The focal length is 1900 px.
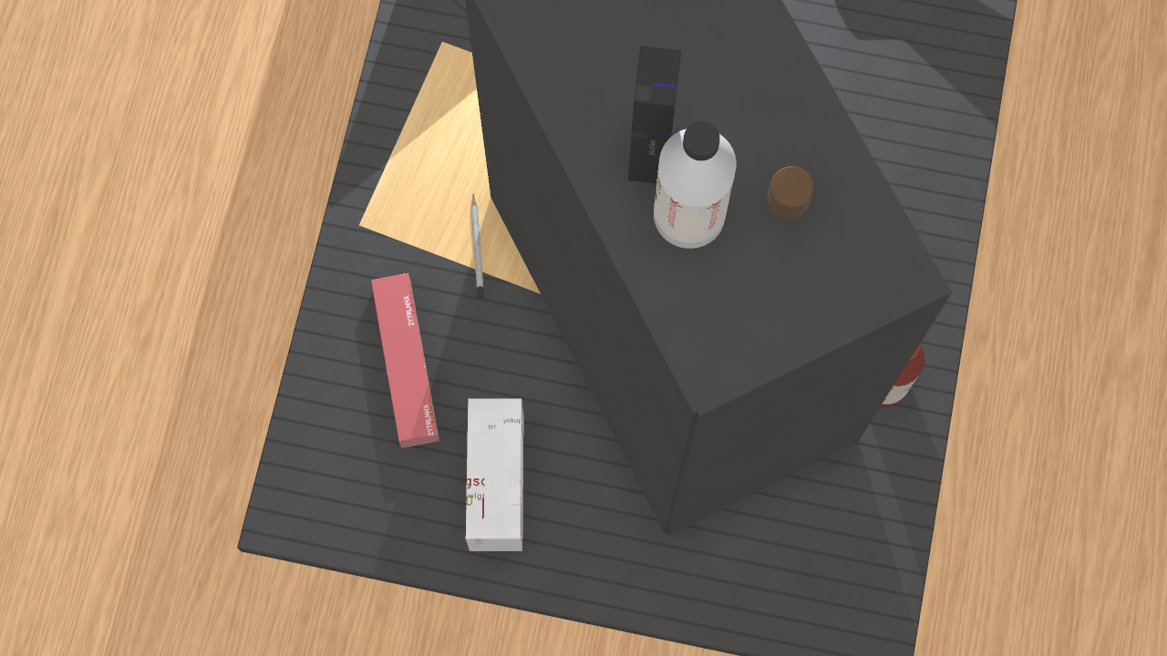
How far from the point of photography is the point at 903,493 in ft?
7.478

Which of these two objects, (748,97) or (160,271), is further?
(160,271)

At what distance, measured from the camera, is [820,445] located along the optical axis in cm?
218.5

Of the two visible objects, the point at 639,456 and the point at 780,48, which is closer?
the point at 780,48

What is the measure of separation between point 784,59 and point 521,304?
2.168 feet

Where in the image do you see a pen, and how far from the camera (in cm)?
(477, 249), 235.6 cm

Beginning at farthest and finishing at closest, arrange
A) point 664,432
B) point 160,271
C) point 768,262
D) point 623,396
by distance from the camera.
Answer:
point 160,271 > point 623,396 > point 664,432 > point 768,262

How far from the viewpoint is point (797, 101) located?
5.812ft

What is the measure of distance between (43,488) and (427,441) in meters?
1.041

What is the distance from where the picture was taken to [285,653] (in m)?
2.987

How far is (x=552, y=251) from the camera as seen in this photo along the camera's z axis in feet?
6.801

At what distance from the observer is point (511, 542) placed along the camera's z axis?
2200mm

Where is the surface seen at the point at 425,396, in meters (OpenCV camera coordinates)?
(-0.190, 0.083, 2.274)

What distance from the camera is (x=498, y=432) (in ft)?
7.250

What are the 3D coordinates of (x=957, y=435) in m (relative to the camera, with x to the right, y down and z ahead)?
(0.610, 0.175, 3.088)

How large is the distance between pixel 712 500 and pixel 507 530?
0.781 ft

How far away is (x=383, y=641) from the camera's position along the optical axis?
2992 millimetres

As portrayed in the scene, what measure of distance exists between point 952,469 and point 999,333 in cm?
24.8
